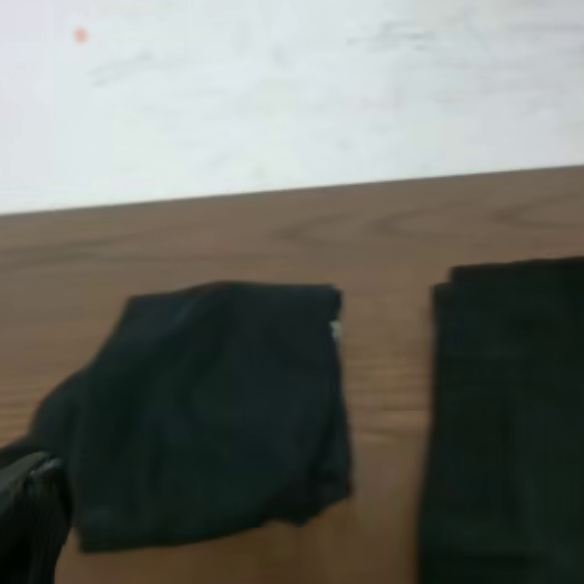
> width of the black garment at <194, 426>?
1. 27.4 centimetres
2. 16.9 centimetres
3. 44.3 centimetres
2. 16.9 centimetres
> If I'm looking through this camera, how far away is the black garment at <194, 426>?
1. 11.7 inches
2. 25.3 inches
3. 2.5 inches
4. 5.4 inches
1. 11.7 inches
